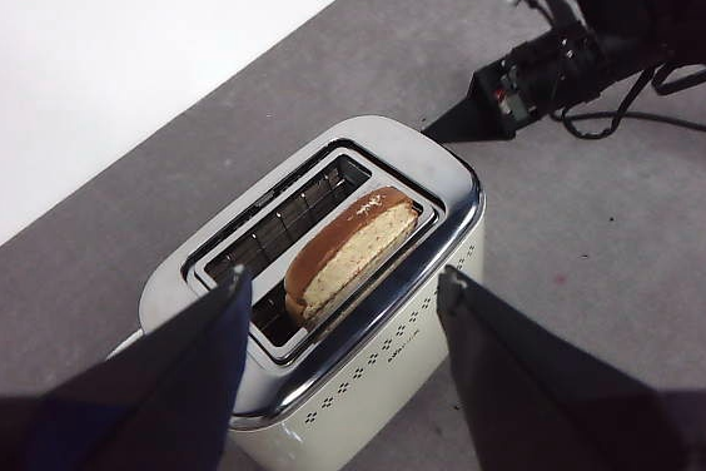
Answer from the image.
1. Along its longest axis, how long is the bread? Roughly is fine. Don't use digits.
one hundred seven millimetres
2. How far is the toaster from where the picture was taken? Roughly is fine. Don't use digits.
three hundred fifty-one millimetres
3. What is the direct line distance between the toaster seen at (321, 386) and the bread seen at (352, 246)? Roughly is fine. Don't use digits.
eighty-eight millimetres
